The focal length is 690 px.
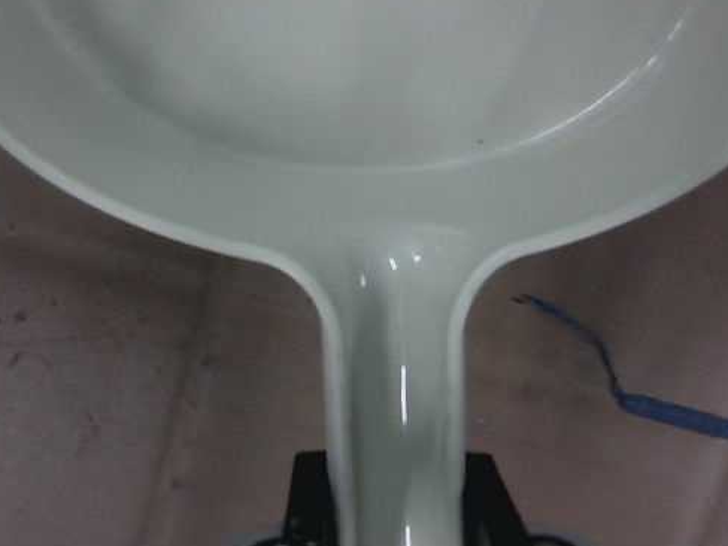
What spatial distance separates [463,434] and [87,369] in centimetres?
21.4

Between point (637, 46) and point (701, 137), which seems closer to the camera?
point (701, 137)

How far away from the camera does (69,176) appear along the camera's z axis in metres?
0.149

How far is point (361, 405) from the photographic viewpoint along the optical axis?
0.153 m

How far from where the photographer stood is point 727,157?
154 mm

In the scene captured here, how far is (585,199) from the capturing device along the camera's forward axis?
0.165 m

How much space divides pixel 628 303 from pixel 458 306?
0.630 ft

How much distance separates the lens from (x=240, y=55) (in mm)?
201

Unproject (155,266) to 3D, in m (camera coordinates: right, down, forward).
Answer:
(-0.092, -0.003, 0.304)

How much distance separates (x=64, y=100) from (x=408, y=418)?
0.114 metres

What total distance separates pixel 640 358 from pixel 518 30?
0.181 metres

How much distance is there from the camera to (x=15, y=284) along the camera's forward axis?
0.302 meters

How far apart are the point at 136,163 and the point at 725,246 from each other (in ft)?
0.864

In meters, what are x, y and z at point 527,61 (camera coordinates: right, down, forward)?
(0.048, -0.063, 0.205)

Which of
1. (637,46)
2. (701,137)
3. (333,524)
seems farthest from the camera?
(637,46)

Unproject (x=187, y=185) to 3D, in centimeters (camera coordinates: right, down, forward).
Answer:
(-4.4, -2.2, 17.2)

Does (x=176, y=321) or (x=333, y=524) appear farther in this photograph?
(x=176, y=321)

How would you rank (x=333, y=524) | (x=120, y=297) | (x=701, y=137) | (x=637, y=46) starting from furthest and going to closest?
(x=120, y=297) > (x=637, y=46) > (x=701, y=137) > (x=333, y=524)

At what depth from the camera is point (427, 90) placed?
0.676 feet

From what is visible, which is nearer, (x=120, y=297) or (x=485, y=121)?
(x=485, y=121)

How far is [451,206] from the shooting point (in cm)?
17.9

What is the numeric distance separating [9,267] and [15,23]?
160 mm

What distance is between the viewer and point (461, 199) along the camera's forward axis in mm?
182
